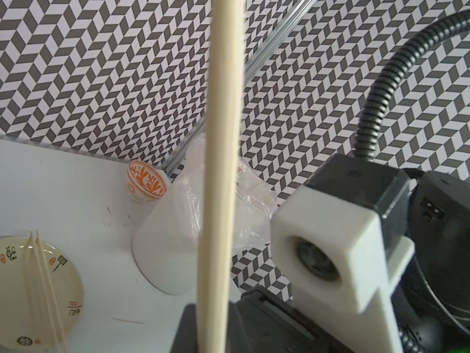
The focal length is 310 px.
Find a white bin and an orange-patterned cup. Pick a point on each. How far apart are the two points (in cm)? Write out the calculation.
White bin: pixel (162, 252), depth ≈ 54.2 cm
Orange-patterned cup: pixel (147, 183), depth ≈ 75.2 cm
Difference in the image plane ≈ 9.8 cm
Depth difference = 75.2 − 54.2 = 21.0 cm
Total distance = √(difference in the image plane² + depth difference²) = √(9.8² + 21.0²) = 23.2 cm
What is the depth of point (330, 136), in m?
0.767
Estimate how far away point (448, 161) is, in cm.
64.2
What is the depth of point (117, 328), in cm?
47.9
